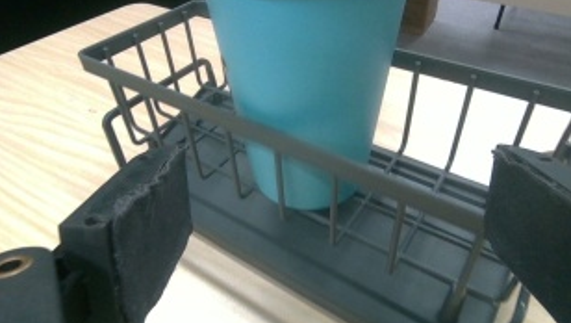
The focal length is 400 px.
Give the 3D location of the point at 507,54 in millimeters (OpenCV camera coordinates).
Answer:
(972, -467, 1702)

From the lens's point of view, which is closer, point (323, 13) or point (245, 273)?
point (323, 13)

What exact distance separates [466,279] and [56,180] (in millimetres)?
273

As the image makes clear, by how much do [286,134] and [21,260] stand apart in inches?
4.01

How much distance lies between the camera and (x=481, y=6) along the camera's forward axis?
210.0 cm

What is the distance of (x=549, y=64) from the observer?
64.47 inches

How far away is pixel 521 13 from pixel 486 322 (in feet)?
7.63

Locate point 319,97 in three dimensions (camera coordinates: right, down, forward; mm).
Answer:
(13, -24, 147)

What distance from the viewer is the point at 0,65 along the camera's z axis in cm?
42.7

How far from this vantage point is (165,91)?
182 mm

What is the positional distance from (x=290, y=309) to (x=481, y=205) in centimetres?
11.2

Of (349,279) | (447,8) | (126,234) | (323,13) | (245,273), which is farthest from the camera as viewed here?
(447,8)

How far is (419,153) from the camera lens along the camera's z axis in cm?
29.8

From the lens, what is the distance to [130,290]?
7.0 centimetres

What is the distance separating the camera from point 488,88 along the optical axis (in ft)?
0.60

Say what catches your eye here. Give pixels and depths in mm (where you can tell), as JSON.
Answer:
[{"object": "wire basket", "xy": [427, 286]}, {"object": "teal cup", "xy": [310, 56], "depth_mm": 135}]

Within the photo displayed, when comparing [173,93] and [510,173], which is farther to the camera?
[173,93]

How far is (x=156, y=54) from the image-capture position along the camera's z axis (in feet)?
1.41
